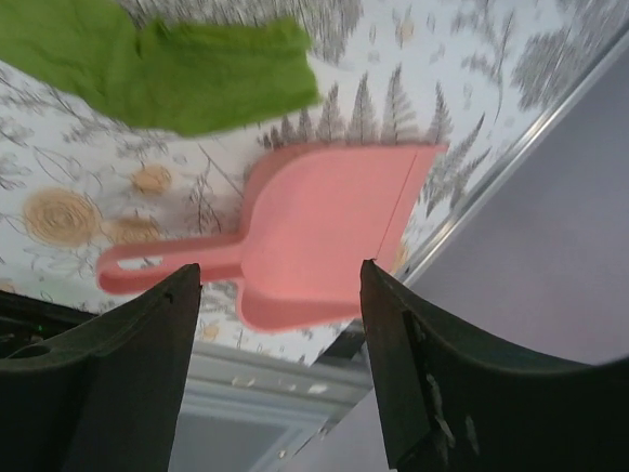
(1) Assuming the lens faces south, is the dustpan handle east or west of the pink dustpan?
A: west
B: east
Solution: B: east
(2) Is the dustpan handle closer to the image's left edge than to its right edge?
A: yes
B: no
Solution: A: yes
